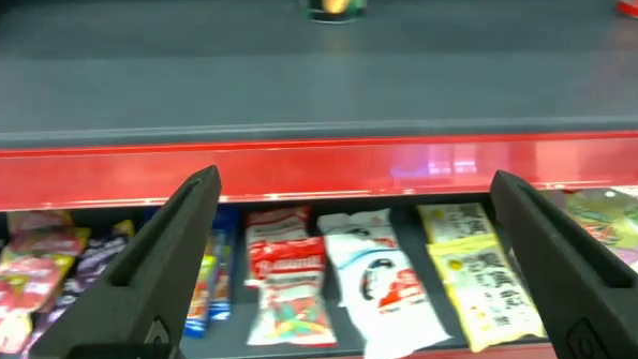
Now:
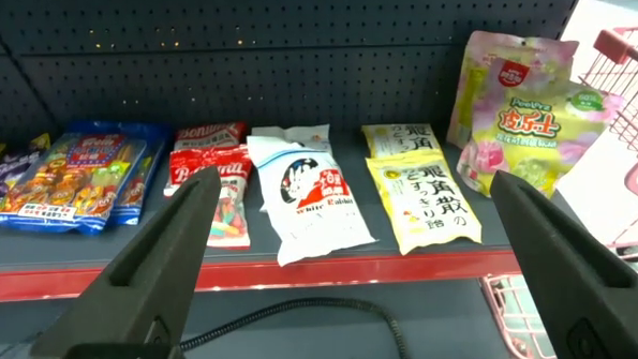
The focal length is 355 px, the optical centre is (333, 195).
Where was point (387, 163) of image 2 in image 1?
[447, 250]
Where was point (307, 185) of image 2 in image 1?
[385, 285]
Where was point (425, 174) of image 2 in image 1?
[484, 264]
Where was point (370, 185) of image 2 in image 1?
[433, 273]
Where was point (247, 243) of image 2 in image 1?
[332, 340]
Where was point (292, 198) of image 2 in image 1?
[371, 297]
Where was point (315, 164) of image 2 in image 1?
[392, 264]
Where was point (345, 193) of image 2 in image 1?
[420, 291]
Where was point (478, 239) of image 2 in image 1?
[541, 334]
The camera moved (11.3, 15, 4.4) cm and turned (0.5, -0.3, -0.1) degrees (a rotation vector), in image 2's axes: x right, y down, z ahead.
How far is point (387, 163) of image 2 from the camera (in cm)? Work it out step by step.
In image 1: (447, 250)
Lens distortion: small
With the camera's turn undone = (447, 250) rotated by (-0.5, 0.3, 0.1) degrees = (449, 253)
Shift in y = 253 - 163 = 90 px
Pixels from centre = 253 - 195 = 58 px
Depth = (focal length * move down - pixels from centre * move ahead) / shift = (355 * 15 - 58 * 4.4) / 90 = (5325 - 255.2) / 90 = 5069.8 / 90 = 56.3 cm
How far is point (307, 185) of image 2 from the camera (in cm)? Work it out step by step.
In image 1: (385, 285)
Lens distortion: small
With the camera's turn undone = (385, 285) rotated by (-0.5, 0.3, 0.1) degrees = (387, 288)
Shift in y = 288 - 185 = 103 px
Pixels from centre = 288 - 195 = 93 px
Depth = (focal length * move down - pixels from centre * move ahead) / shift = (355 * 15 - 93 * 4.4) / 103 = (5325 - 409.2) / 103 = 4915.8 / 103 = 47.7 cm
